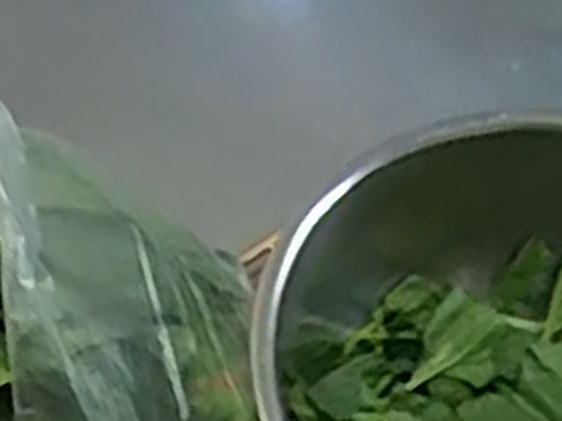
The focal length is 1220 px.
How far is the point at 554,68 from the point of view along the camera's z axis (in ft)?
3.701

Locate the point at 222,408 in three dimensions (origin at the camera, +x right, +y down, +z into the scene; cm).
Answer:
(-3.2, 10.6, 64.9)

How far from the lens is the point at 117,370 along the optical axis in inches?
23.48

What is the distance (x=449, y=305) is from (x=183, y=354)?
0.164m

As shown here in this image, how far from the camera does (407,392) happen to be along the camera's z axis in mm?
693

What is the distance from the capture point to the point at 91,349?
0.589m

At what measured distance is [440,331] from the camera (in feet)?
2.331

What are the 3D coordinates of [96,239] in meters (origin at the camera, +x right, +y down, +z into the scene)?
(-0.103, 0.016, 0.672)

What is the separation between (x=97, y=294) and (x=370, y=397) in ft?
0.565

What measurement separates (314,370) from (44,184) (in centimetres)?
18.5

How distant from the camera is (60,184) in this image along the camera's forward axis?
26.90 inches

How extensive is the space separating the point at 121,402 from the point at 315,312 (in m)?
0.211

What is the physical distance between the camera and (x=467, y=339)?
0.705 metres

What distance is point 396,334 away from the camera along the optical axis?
0.743 metres

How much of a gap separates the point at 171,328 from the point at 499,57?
590 millimetres

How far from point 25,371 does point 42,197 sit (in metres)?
0.141

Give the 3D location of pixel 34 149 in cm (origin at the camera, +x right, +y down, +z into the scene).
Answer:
(-14.4, -3.6, 70.3)

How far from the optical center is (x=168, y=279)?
0.672m
